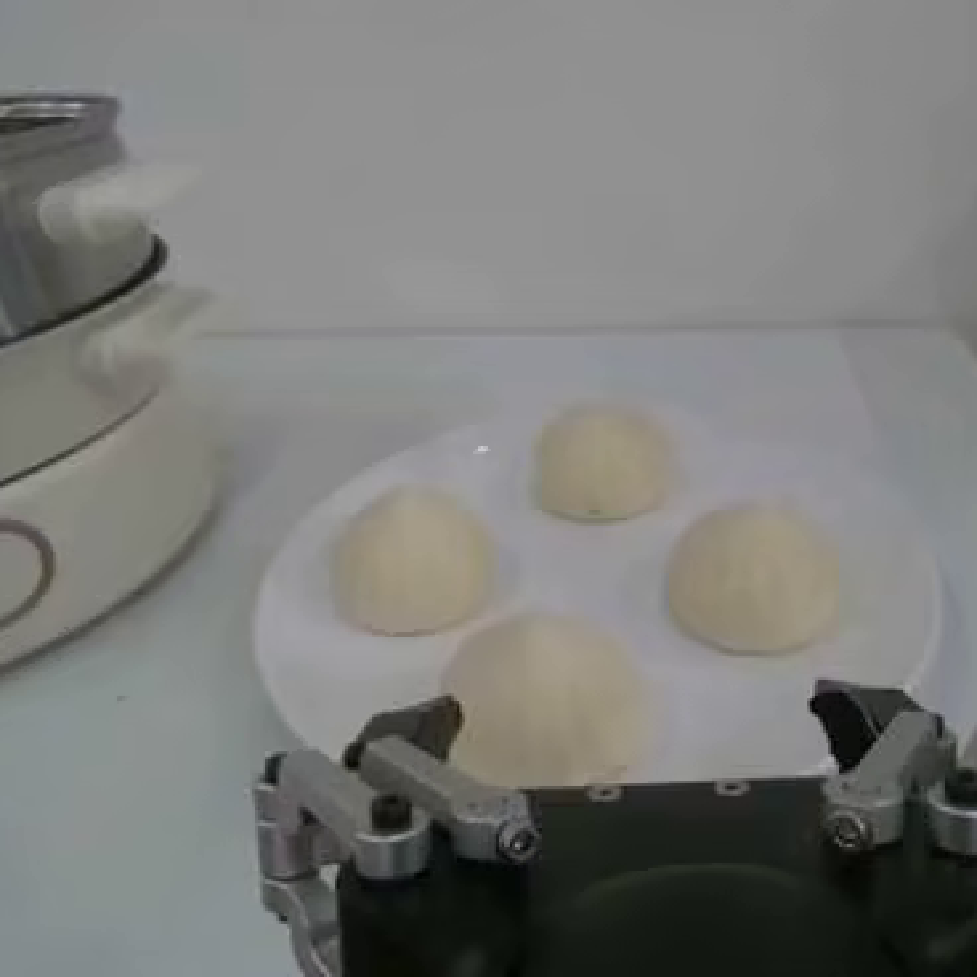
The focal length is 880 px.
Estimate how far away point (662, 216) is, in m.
0.72
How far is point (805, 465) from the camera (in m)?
0.49
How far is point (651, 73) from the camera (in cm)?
65.8
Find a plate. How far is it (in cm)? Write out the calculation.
Position in the image: (574, 569)
Edge pixels: (273, 557), (939, 622)
Size in pixels = √((939 − 273)² + (622 − 557)²) = 669 px
True size ≈ 31.4 cm
Depth = focal length × true size / size in pixels = 880 × 31.4 / 669 = 41.3 cm
